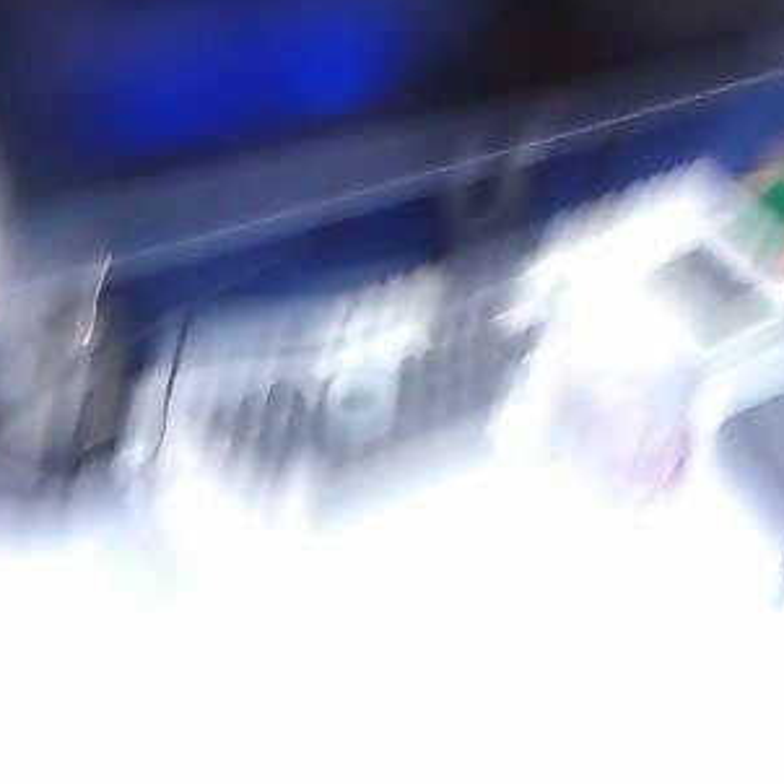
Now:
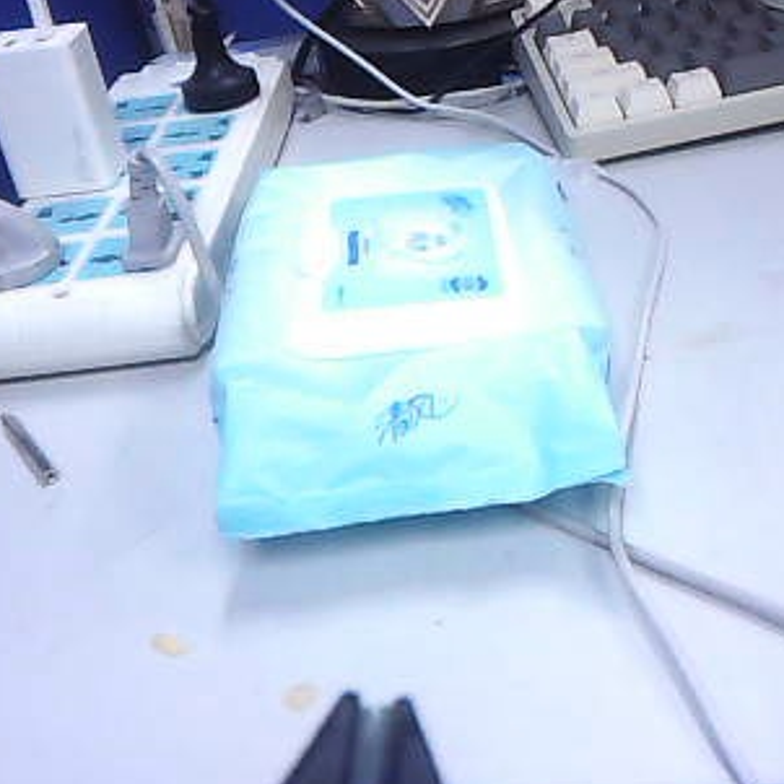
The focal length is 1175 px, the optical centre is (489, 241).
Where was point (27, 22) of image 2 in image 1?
out of view
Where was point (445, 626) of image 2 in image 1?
out of view
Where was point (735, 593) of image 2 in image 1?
out of view
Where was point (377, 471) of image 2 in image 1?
out of view
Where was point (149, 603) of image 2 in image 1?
out of view
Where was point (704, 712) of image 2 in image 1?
out of view
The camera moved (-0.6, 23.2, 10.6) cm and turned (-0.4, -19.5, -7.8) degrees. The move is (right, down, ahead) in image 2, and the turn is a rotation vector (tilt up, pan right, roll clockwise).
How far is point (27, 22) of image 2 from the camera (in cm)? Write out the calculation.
Match in image 1: out of view, so can't triangulate
Estimated depth: about 63.2 cm
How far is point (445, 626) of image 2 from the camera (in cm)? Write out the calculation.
Match in image 1: out of view, so can't triangulate
Estimated depth: about 32.1 cm
